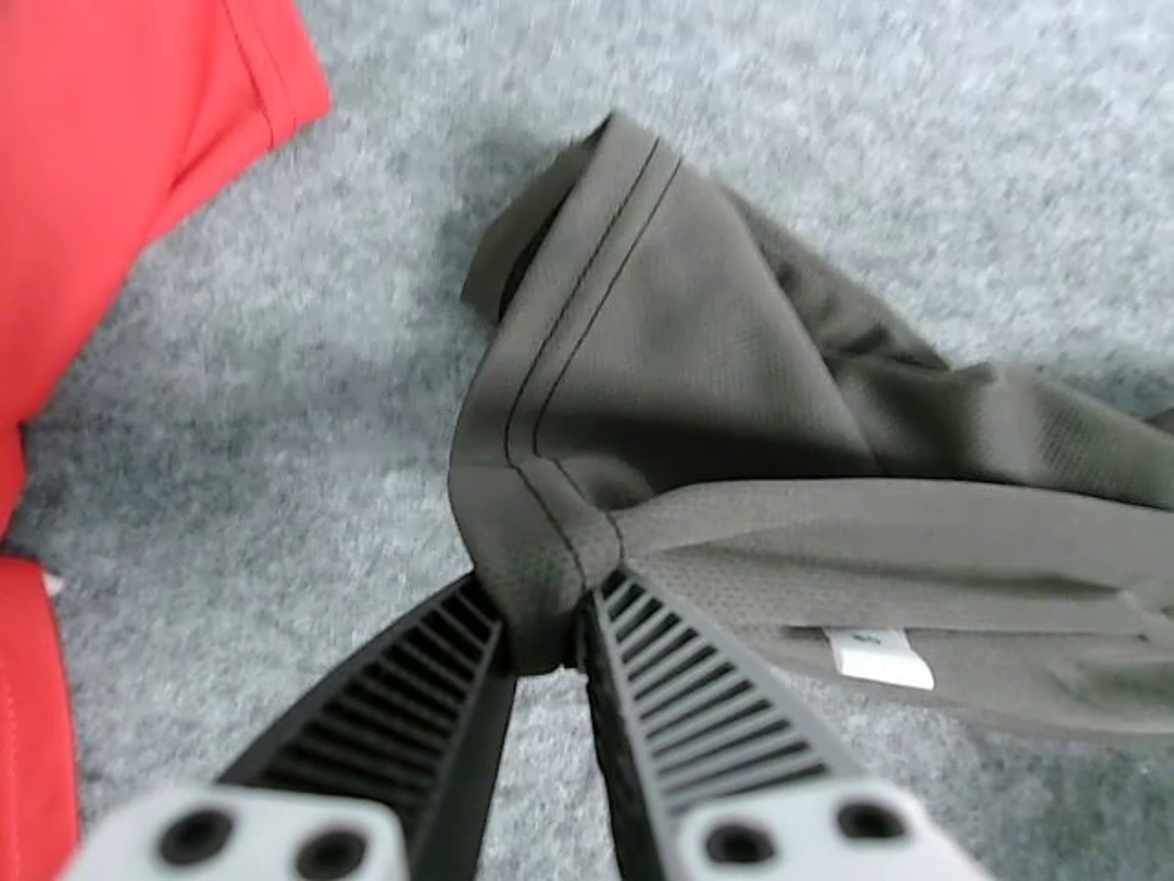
What gripper opening do I need for the small white label? Answer in centimeters. roughly 1 centimetre
What's the range from the camera to the small white label? Answer in centimeters. Around 18 centimetres.
Measure the straight-line distance from the olive shirt at [734, 386] to the small white label at [879, 657]. Answer in centimeters. Just about 7 centimetres.
